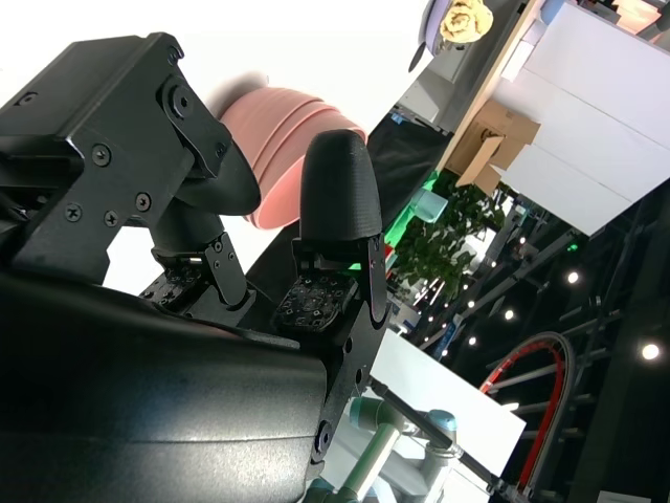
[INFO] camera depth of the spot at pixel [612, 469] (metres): 2.62
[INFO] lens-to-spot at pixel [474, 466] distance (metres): 1.03
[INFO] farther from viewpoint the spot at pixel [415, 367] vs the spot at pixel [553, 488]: spot at pixel [553, 488]
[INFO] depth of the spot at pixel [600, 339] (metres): 3.65
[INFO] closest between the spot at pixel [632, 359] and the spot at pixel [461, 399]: spot at pixel [461, 399]
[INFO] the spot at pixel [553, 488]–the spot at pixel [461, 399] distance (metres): 1.76
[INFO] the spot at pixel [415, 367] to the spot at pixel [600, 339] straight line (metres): 2.40
